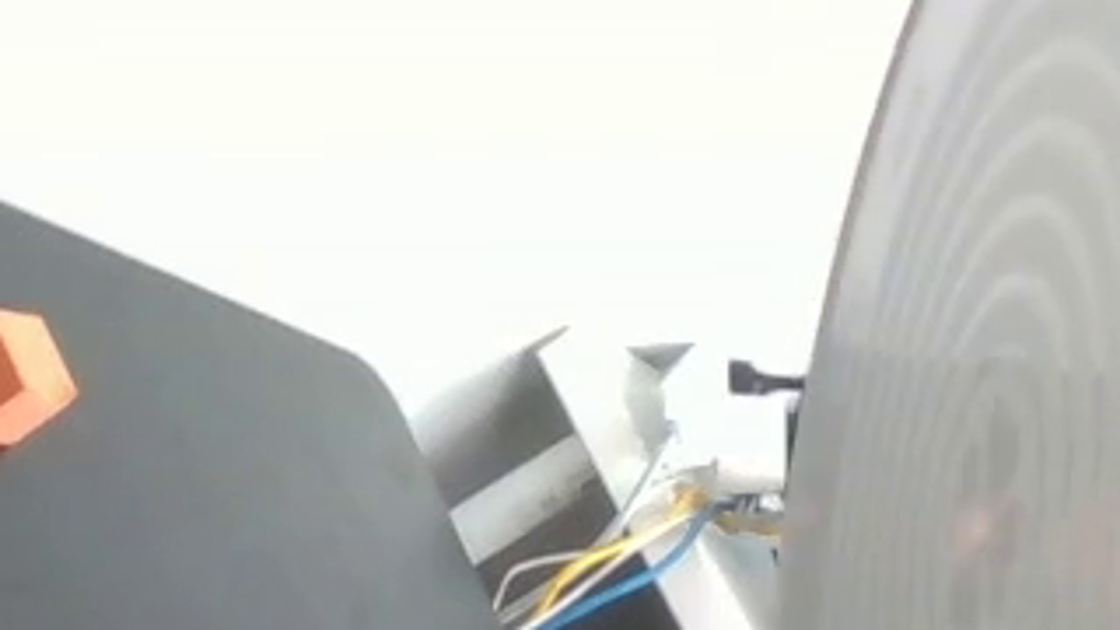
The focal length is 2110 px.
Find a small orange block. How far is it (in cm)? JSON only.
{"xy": [8, 376], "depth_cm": 78.4}
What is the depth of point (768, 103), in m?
1.090
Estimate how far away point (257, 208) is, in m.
1.022
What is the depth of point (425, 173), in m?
1.043
